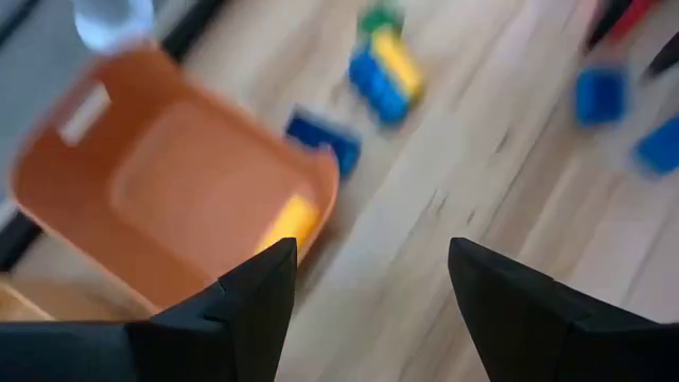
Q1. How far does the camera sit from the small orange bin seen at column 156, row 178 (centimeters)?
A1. roughly 30.7 cm

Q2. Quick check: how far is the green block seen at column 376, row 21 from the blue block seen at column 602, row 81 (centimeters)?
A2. roughly 20.6 cm

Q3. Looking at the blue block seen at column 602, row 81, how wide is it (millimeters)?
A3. roughly 41 mm

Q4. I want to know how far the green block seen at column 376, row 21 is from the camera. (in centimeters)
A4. roughly 31.4 cm

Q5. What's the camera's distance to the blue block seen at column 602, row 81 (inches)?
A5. roughly 11.7 in

